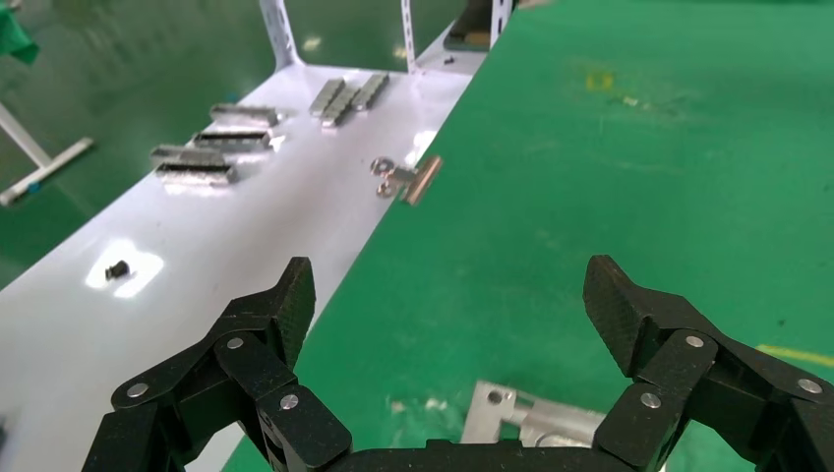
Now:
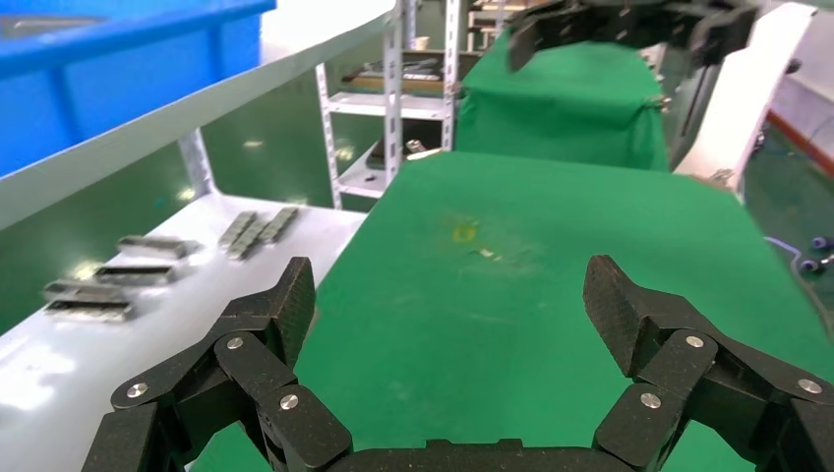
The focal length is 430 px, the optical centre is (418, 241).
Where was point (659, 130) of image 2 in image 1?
out of view
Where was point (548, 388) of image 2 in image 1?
[731, 242]
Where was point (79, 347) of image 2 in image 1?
[190, 208]
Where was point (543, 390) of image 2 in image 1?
[725, 244]
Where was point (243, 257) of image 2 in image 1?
[336, 123]
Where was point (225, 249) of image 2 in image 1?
[317, 116]
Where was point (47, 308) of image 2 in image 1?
[157, 170]
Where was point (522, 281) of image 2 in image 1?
[681, 130]
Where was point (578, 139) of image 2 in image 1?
out of view
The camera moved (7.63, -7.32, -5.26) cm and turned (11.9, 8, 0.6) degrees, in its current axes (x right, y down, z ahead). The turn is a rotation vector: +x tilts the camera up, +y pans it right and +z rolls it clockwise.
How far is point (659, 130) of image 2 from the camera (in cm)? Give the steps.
Same point in image 1: out of view, so can't triangulate
Depth ≈ 117.5 cm
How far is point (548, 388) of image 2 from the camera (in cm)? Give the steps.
Same point in image 1: (731, 242)
Lens distortion: small
Without the rotation = (731, 242) rotated by (-11.9, -8, -0.6) degrees = (653, 326)
Shift in x = 653 − 548 = 105 px
Pixels from centre = 653 − 418 = 235 px
Depth = (focal length × move right − pixels from centre × move ahead) / shift = (430 × 7.63 − 235 × (-5.26)) / 105 = (3280.9 − (-1236.1)) / 105 = 4517 / 105 = 43.0 cm
